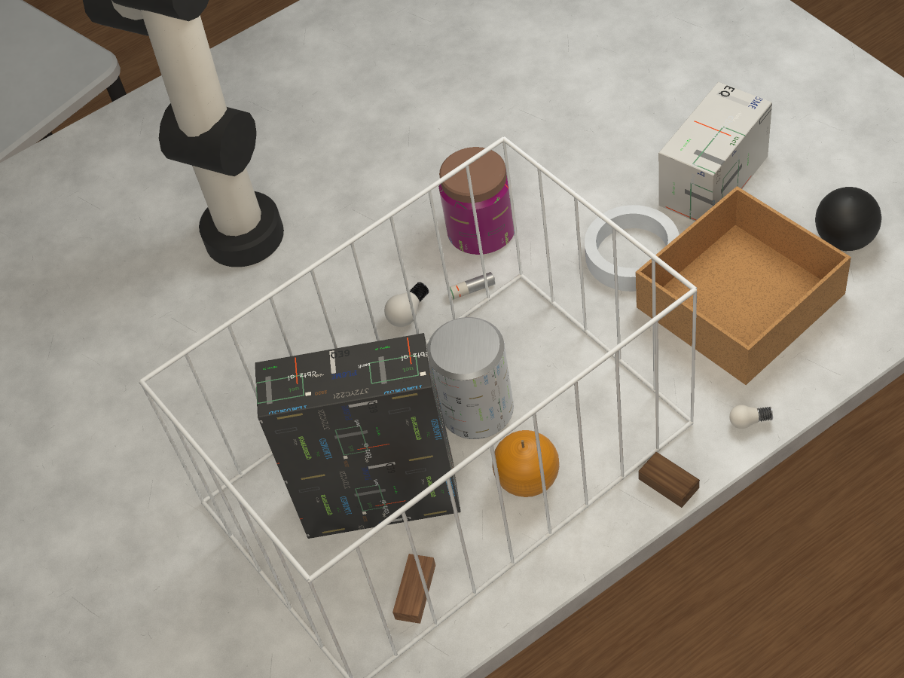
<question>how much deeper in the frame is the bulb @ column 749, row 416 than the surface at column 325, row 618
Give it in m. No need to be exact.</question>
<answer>around 0.2 m</answer>
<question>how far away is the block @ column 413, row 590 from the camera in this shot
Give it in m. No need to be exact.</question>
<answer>around 1.3 m</answer>
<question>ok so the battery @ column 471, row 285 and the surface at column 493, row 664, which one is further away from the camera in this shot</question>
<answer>the battery @ column 471, row 285</answer>
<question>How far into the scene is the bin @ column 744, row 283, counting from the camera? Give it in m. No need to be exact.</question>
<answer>around 1.5 m</answer>
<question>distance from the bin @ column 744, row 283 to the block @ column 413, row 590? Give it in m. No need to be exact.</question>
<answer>around 0.5 m</answer>
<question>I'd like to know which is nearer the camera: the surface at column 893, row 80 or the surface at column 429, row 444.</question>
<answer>the surface at column 429, row 444</answer>
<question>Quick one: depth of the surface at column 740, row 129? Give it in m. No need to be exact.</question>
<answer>around 1.5 m</answer>
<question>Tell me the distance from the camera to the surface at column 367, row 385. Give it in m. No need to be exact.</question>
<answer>around 1.2 m</answer>
